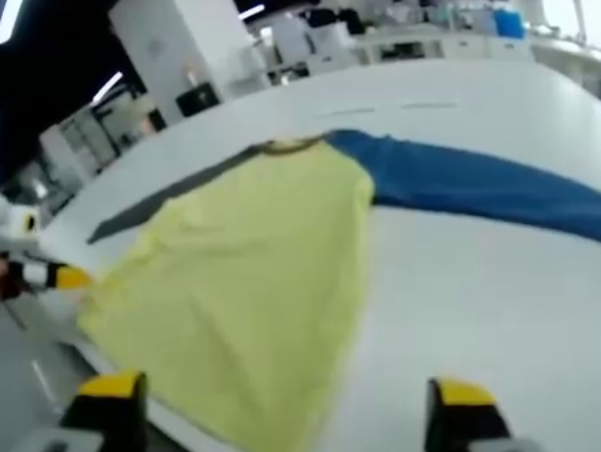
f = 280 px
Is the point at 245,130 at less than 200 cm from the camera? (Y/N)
Y.
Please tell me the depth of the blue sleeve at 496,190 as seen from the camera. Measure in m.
0.229 m.
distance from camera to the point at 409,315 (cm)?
17.0 cm.
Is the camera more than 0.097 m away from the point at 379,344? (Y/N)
Y.
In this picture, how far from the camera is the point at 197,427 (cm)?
14.4 cm.
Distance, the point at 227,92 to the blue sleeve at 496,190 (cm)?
295.5 cm.
